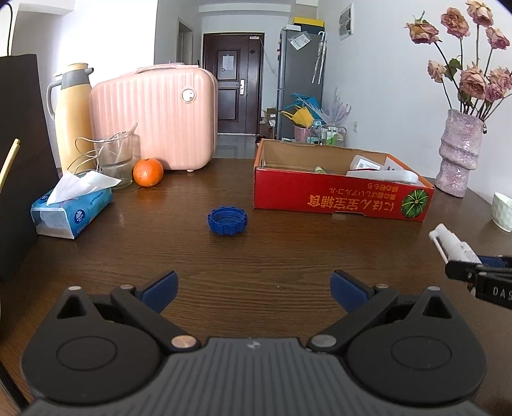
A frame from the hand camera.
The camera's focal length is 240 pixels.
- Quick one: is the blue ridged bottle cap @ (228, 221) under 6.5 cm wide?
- Yep.
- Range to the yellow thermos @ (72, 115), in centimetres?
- Roughly 42.6 cm.
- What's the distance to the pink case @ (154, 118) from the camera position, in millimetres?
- Roughly 442 mm.
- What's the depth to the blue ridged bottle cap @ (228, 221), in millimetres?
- Roughly 327 mm.
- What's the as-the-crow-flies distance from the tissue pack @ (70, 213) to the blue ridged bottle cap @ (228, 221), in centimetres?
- Roughly 23.3 cm.
